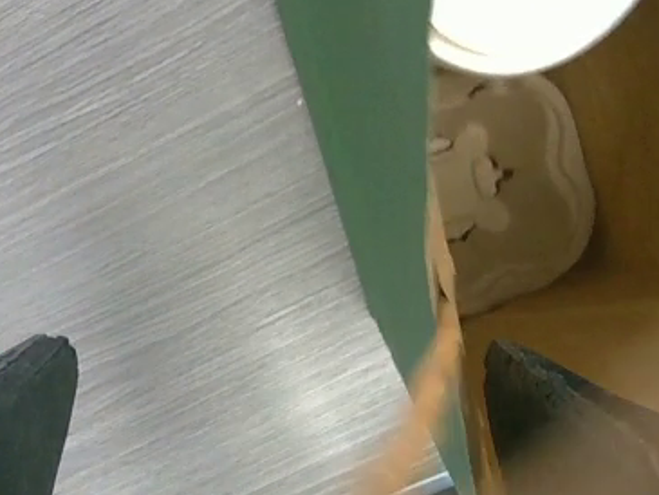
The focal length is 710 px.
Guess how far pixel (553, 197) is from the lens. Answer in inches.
I'd say 14.3 in.
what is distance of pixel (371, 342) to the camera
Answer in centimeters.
38.9 cm or so.
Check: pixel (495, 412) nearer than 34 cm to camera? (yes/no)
Yes.
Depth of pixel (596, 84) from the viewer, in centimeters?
32.8 cm, roughly.
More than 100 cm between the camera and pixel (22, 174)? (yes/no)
No.
